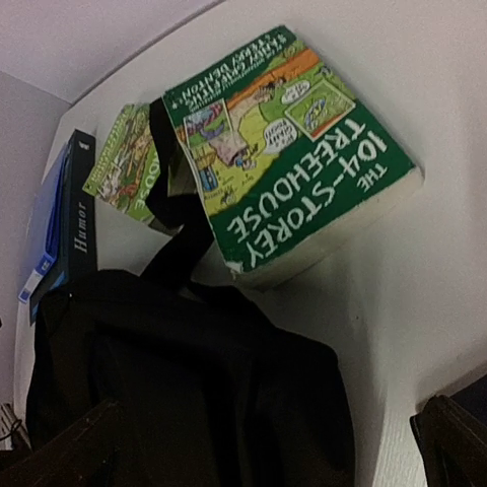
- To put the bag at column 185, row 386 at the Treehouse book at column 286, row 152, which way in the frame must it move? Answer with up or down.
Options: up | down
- up
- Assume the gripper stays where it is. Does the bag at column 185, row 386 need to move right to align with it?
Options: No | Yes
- Yes
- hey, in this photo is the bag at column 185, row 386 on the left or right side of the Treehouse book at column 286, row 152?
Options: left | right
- left
